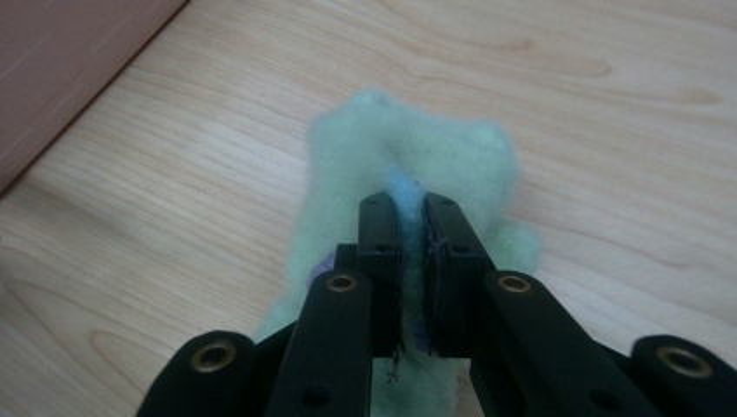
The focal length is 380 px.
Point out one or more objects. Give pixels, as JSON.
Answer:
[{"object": "green glove", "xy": [409, 157]}]

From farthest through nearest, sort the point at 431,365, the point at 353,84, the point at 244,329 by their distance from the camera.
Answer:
the point at 353,84 > the point at 244,329 > the point at 431,365

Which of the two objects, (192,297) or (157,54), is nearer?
(192,297)

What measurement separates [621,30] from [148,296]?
10.74 inches

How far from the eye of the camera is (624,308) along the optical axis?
5.80 inches

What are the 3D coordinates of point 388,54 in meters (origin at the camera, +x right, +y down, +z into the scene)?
(0.011, -0.084, 0.208)

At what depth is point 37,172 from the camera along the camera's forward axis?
187 millimetres

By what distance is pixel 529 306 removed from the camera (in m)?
0.06

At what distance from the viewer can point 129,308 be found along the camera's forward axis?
15.8cm

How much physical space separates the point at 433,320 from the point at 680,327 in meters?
0.13

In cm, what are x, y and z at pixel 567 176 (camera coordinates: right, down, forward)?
(9.1, -1.4, 17.2)

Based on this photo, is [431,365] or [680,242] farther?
[680,242]

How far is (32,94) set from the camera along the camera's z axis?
174 mm

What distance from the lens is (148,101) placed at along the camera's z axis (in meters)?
0.20

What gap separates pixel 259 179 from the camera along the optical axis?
179 millimetres

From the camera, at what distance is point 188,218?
17.3 centimetres

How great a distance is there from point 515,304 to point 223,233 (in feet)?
0.45

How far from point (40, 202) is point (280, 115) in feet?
0.40
